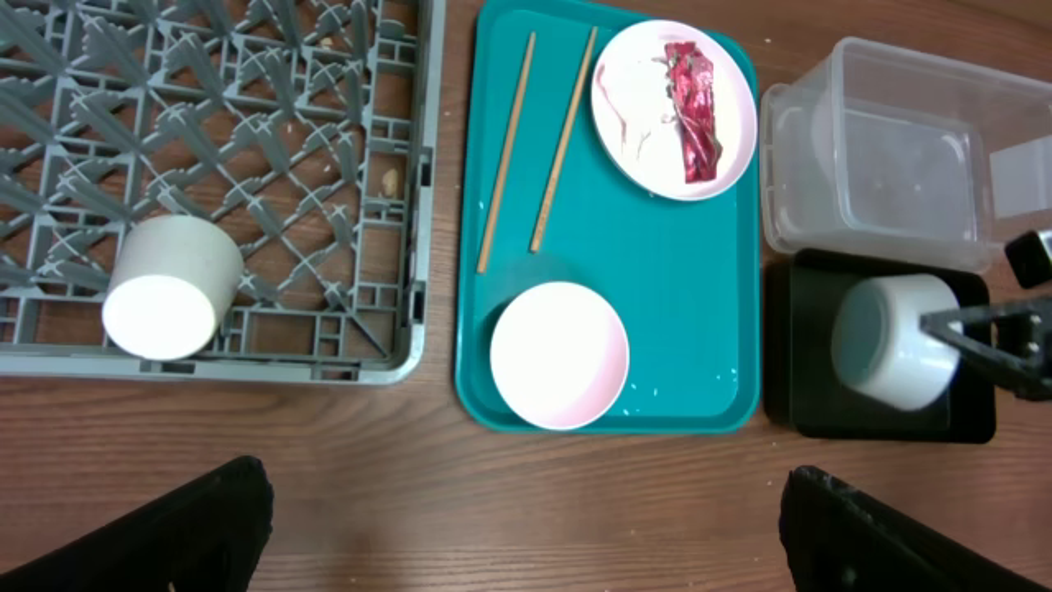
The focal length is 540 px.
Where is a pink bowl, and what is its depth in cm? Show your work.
Pixel: (561, 337)
Edges: (509, 305), (610, 407)
Apparent size = √((610 − 509)² + (407 − 305)²) = 144 px
Physical size ≈ 11.9 cm
Depth = focal length × physical size / apparent size = 540 × 11.9 / 144 = 44.6 cm
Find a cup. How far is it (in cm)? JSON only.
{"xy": [181, 265], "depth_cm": 31.9}
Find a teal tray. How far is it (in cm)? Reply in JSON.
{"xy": [663, 254], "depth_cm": 52.8}
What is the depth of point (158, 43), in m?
0.41
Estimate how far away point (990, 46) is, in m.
0.70
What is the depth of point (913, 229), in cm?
61.9
